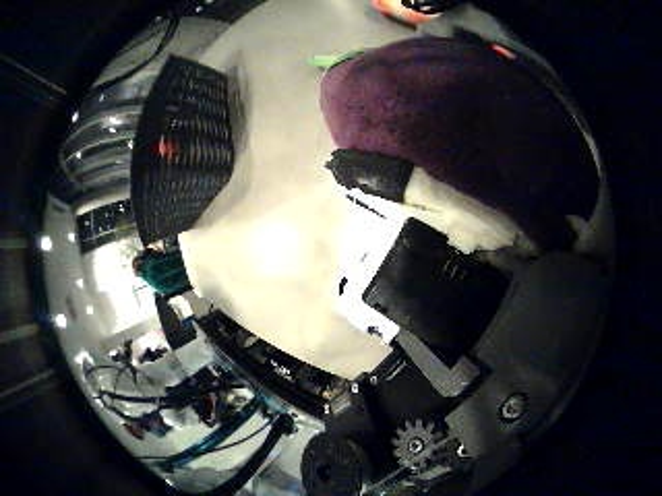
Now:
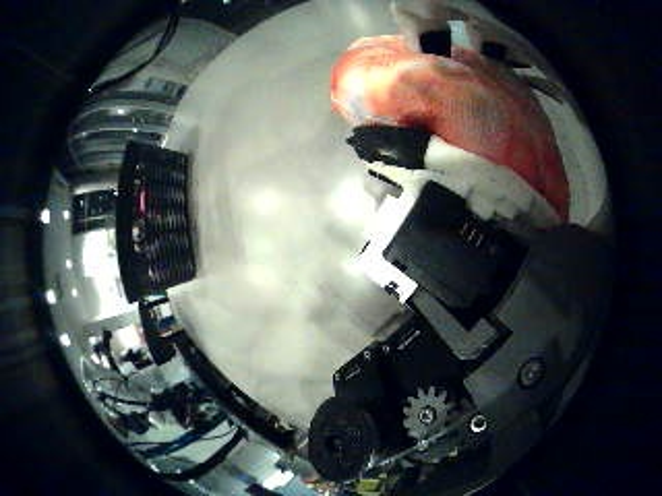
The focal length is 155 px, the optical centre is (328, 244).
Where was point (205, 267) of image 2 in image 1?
[255, 141]
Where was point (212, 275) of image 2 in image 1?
[266, 142]
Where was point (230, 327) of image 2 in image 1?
[290, 206]
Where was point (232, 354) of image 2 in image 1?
[283, 273]
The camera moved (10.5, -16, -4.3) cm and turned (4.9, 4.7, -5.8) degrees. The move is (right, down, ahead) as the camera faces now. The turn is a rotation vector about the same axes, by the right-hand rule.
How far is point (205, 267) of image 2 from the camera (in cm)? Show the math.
Match in image 1: (255, 141)
Lens distortion: too large to triangulate
Estimated depth ~ 20.6 cm
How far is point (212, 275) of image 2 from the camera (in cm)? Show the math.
Match in image 1: (266, 142)
Lens distortion: too large to triangulate
Estimated depth ~ 19.9 cm
